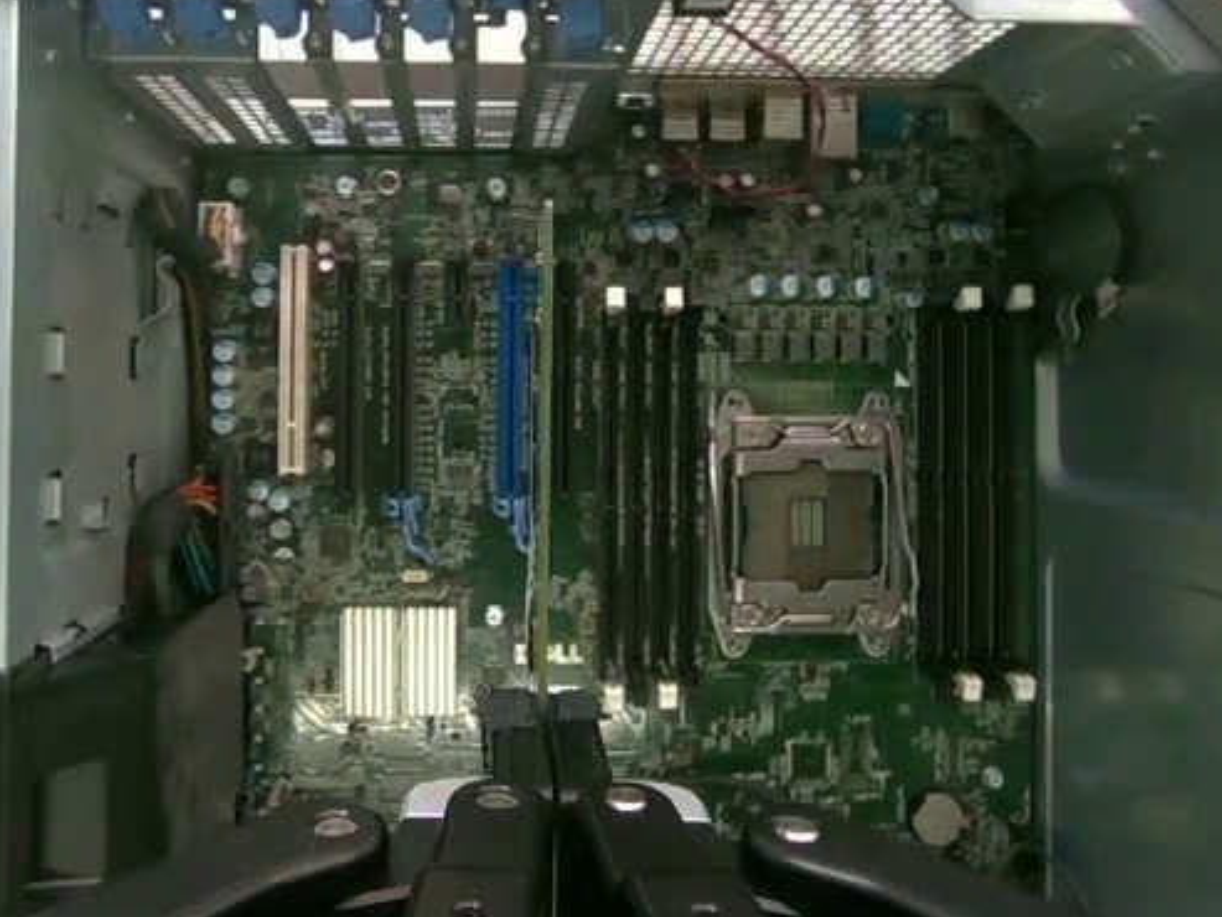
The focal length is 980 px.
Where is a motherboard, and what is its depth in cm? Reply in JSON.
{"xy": [638, 420], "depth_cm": 37.8}
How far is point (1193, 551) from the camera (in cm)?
29.7
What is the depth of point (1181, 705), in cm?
30.2
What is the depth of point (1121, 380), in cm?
33.5
